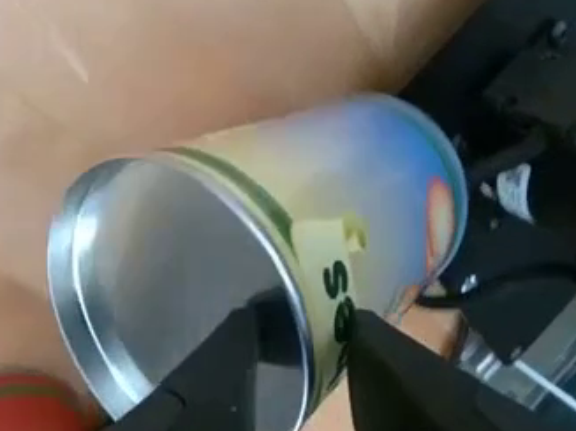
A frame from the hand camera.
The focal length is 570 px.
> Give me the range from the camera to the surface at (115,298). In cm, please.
13.5 cm
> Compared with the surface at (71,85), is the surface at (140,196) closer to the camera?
yes
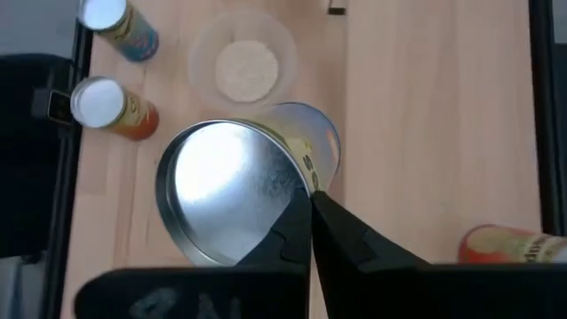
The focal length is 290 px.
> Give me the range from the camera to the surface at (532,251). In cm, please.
20.8 cm
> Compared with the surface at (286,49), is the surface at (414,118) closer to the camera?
yes
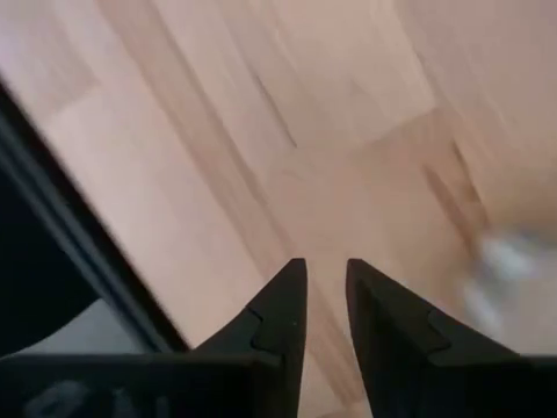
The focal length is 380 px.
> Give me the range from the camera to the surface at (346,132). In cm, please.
17.7 cm
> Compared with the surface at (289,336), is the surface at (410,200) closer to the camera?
no
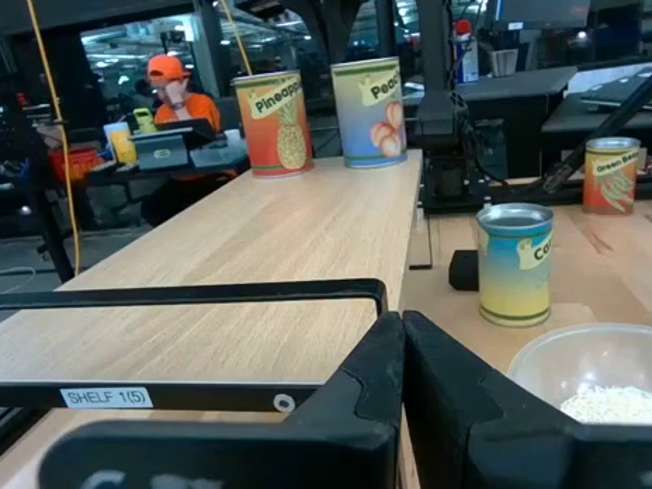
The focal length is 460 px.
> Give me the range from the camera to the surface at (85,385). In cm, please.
16.7 cm
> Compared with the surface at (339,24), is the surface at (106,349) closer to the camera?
yes
